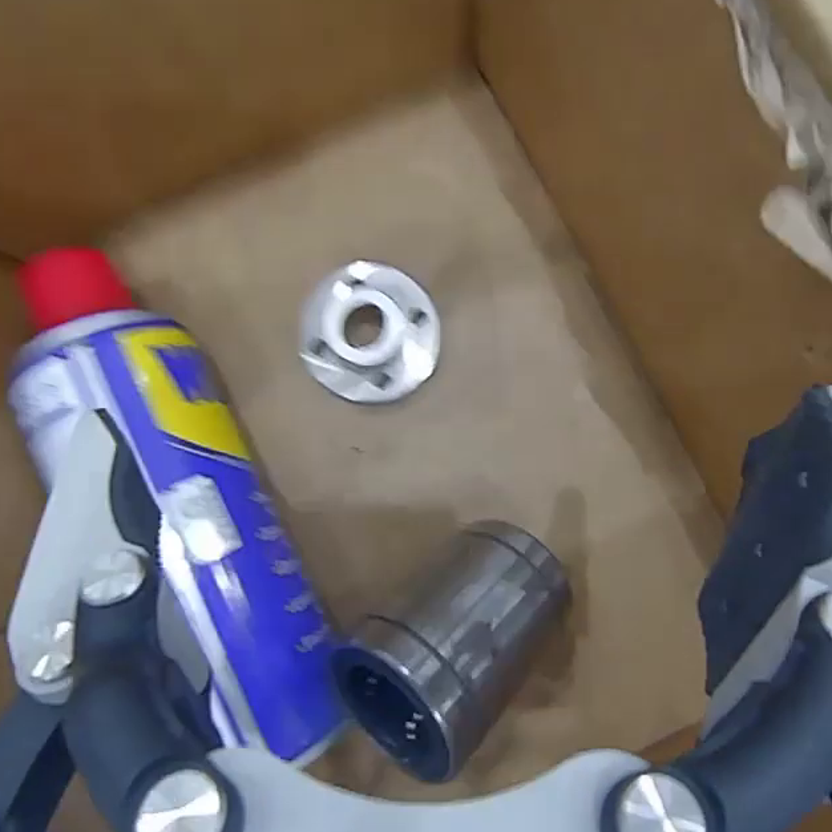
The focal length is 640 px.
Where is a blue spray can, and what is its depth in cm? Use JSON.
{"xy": [243, 596], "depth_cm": 19.4}
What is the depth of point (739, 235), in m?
0.149
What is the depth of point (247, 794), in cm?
6.0
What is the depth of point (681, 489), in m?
0.250
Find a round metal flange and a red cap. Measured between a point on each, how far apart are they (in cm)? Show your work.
Round metal flange: at (368, 322), depth ≈ 26.3 cm
Red cap: at (67, 283), depth ≈ 22.3 cm
Offset across the image ≈ 10.3 cm
Depth offset = 26.3 - 22.3 = 4.0 cm
Total distance = √(offset across the image² + depth offset²) = √(10.3² + 4.0²) = 11.0 cm
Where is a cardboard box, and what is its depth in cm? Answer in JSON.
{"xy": [734, 59], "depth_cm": 12.1}
